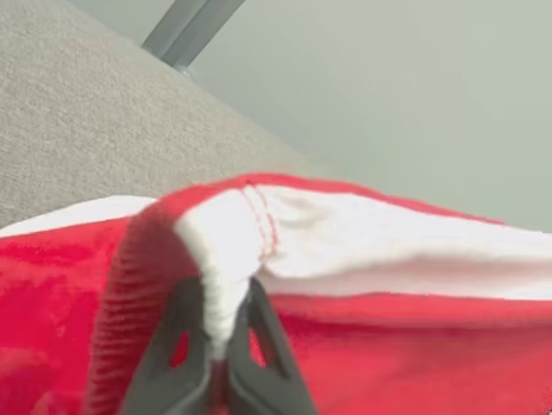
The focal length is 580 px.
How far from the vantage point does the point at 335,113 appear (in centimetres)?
82.3

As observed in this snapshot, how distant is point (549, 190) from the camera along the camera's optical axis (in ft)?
3.17

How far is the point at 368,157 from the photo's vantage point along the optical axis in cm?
87.6

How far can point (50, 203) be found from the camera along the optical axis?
23.4 cm

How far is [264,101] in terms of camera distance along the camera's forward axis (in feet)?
2.62

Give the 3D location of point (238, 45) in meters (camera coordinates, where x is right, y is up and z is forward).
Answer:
(-0.048, 0.198, 0.738)

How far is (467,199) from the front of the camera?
0.95 m

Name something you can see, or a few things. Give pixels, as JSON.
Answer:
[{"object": "hem", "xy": [226, 309]}]

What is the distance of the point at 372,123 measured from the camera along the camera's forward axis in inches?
32.96

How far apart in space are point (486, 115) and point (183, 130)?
0.60m

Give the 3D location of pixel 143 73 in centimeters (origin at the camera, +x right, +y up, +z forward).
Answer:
(-8.3, 8.4, 36.5)

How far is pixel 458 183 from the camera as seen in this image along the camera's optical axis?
93.3cm
